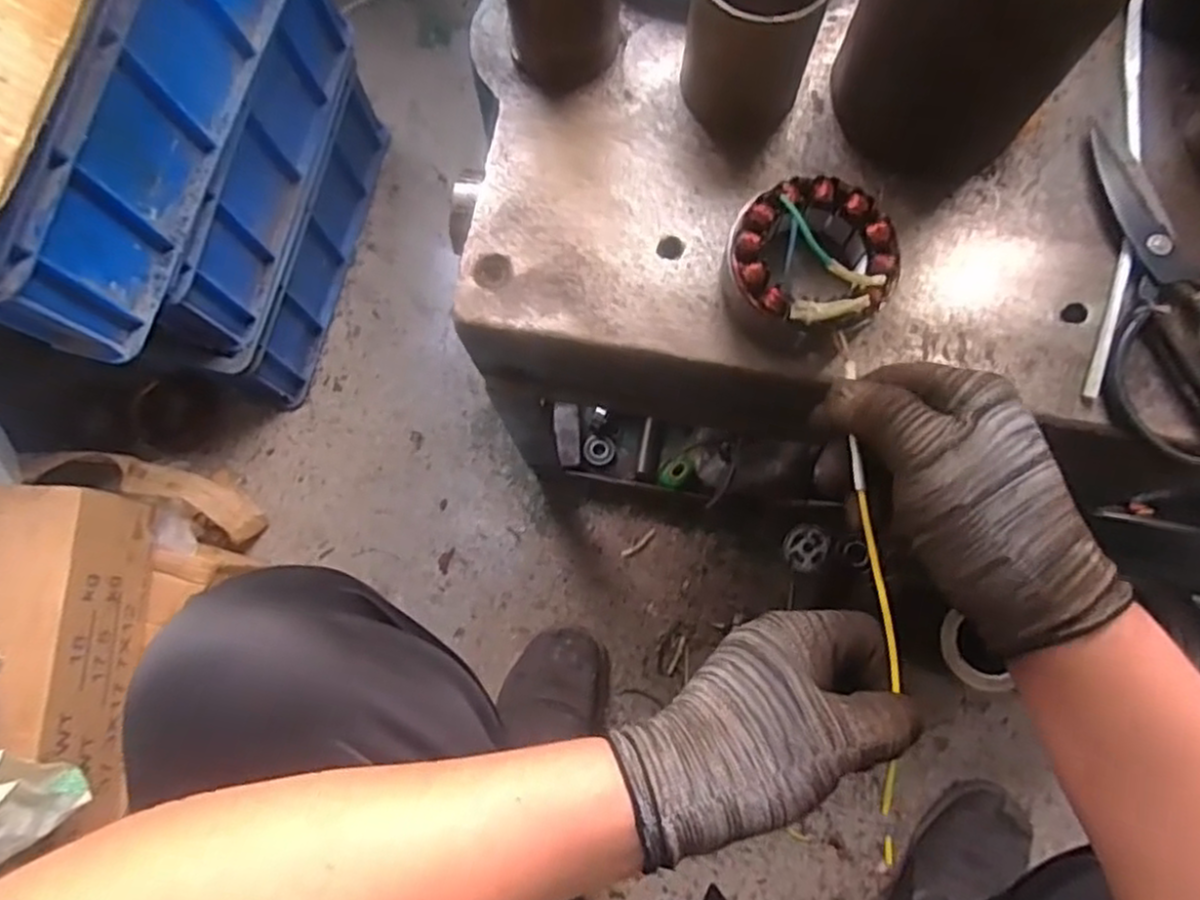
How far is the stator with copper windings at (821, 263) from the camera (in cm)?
38.2
